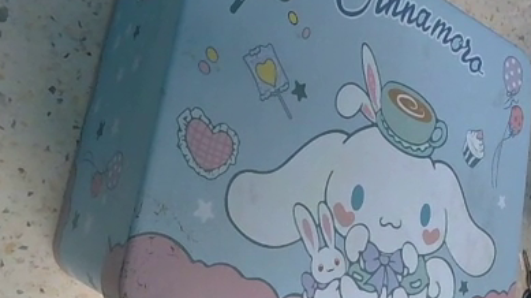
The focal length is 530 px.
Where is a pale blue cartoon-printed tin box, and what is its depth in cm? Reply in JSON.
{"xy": [299, 170], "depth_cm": 15.8}
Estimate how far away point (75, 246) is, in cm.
16.4
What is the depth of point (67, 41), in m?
0.19
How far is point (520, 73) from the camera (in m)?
0.23
